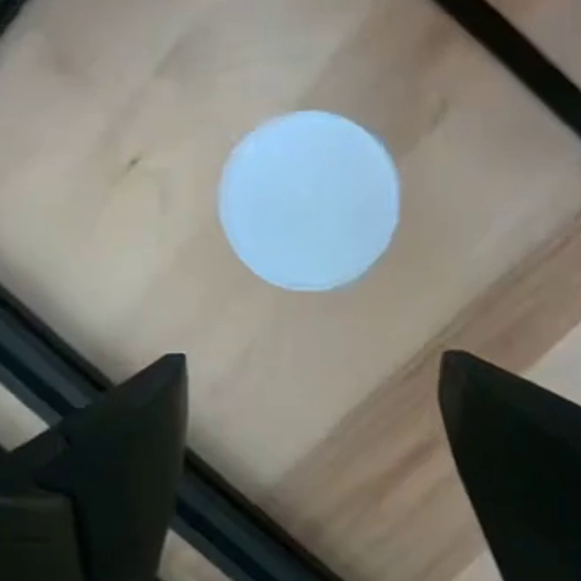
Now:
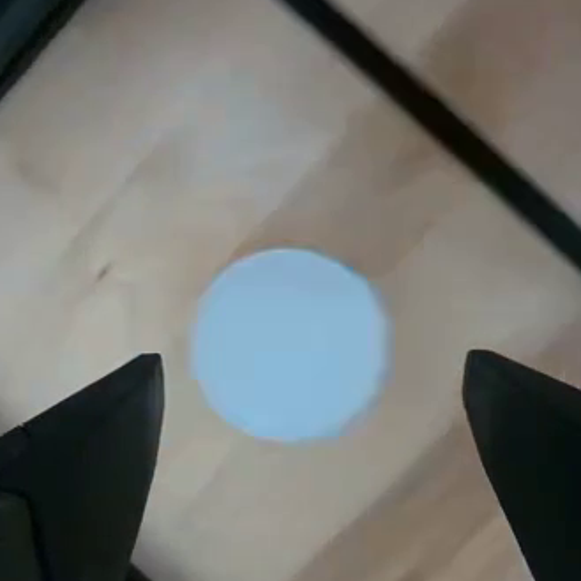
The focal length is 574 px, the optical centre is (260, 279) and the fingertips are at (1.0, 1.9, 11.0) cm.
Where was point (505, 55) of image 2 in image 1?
out of view
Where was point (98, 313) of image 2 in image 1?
[131, 199]
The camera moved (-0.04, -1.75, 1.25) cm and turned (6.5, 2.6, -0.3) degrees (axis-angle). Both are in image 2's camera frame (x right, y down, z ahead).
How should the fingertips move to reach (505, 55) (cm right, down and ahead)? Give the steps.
Same point in image 1: out of view, so can't triangulate
Depth by eye ≈ 18.6 cm
Right of the camera = (x − centre x) × depth / focal length = (505 − 260) × 18.6 / 574 = 7.9 cm
Down from the camera = (y − centre y) × depth / focal length = (55 − 279) × 18.6 / 574 = -7.3 cm
From the fingertips = (right, down, depth) − fingertips = (7.9, -7.3, 18.6) − (1.0, 1.9, 11.0) = (6.9, -9.2, 7.6) cm
Would the fingertips close on that exact spot? no
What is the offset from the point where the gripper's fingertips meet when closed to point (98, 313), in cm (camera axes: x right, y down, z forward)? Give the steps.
Same point in image 1: (131, 199)
Lens distortion: small
With the camera's turn undone = (131, 199) rotated by (-6.5, -2.6, 0.3) degrees = (105, 263)
Disparity in y = 263 − 313 = -50 px
Pixels from centre = 263 − 279 = -16 px
Depth = (focal length × move down − pixels from centre × move ahead) / disparity = (574 × (-1.75) − (-16) × 1.25) / (-50) = (-1004.5 − (-20)) / (-50) = -984.5 / (-50) = 19.7 cm
Right of the camera = (x − centre x) × depth / focal length = (98 − 260) × 19.7 / 574 = -5.6 cm
Down from the camera = (y − centre y) × depth / focal length = (313 − 279) × 19.7 / 574 = 1.2 cm
From the fingertips = (right, down, depth) − fingertips = (-5.6, 1.2, 19.7) − (1.0, 1.9, 11.0) = (-6.6, -0.7, 8.7) cm
Would the fingertips close on that exact spot? no
